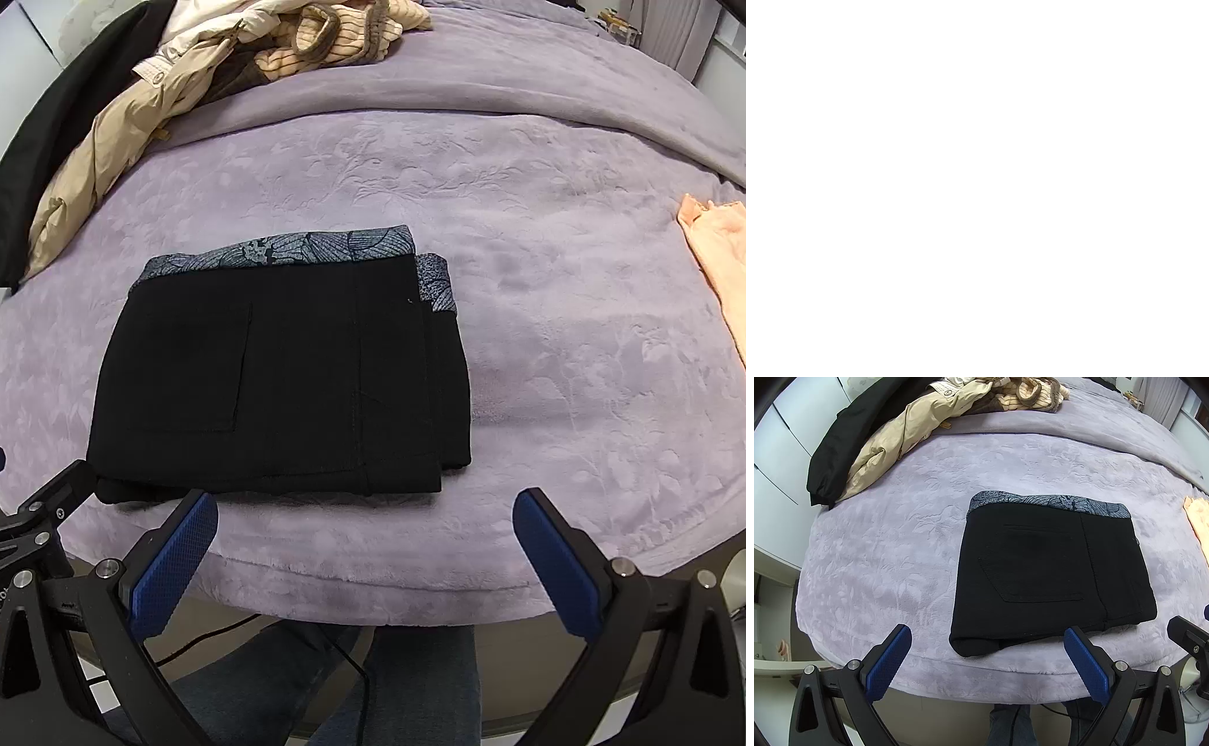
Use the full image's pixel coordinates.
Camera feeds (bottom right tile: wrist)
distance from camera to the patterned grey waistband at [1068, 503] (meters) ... 0.227
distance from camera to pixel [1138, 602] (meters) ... 0.168
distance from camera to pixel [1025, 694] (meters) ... 0.189
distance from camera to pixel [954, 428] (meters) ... 0.382
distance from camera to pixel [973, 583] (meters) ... 0.196
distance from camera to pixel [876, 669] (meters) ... 0.063
